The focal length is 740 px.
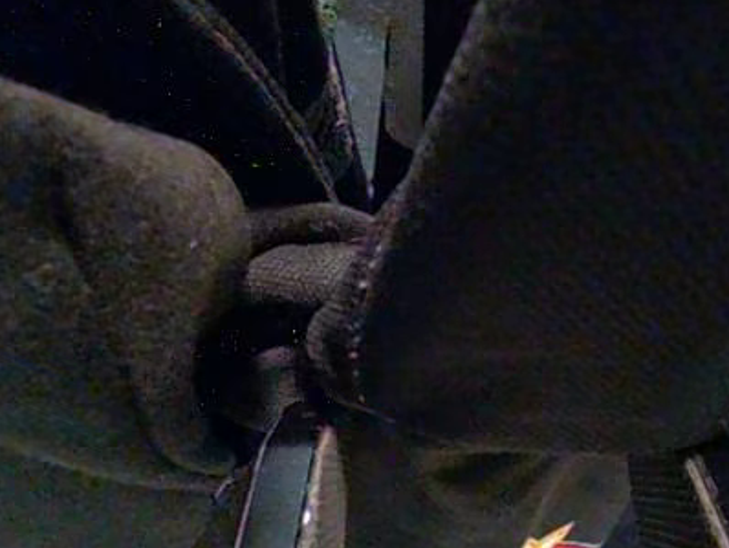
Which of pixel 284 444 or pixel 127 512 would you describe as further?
pixel 127 512

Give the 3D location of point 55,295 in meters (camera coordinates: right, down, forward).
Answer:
(-0.028, 0.002, 0.071)

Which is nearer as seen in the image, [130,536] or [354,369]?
[354,369]

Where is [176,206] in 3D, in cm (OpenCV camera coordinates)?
(-1.8, -0.7, 7.5)

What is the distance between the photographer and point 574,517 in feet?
0.485

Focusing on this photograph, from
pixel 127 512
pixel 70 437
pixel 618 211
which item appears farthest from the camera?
pixel 127 512

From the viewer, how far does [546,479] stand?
0.125 m

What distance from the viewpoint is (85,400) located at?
3.12 inches

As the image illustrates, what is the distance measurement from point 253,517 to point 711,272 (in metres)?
0.049

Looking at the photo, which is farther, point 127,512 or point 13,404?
point 127,512

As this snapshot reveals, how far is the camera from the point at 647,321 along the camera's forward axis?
2.60 inches

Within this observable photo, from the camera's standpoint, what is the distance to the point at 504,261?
6.4 centimetres

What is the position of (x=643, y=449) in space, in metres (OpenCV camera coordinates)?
(0.032, 0.020, 0.081)

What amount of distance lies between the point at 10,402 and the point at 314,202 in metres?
0.052

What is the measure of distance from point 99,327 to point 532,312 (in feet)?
0.139

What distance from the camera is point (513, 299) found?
0.066 metres

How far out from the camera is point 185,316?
0.081 meters

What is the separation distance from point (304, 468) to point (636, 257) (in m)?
0.040

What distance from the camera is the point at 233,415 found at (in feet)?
0.315

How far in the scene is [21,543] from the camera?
123 millimetres

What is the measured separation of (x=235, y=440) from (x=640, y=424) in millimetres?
52

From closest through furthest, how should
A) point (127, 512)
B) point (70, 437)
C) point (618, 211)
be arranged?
point (618, 211)
point (70, 437)
point (127, 512)
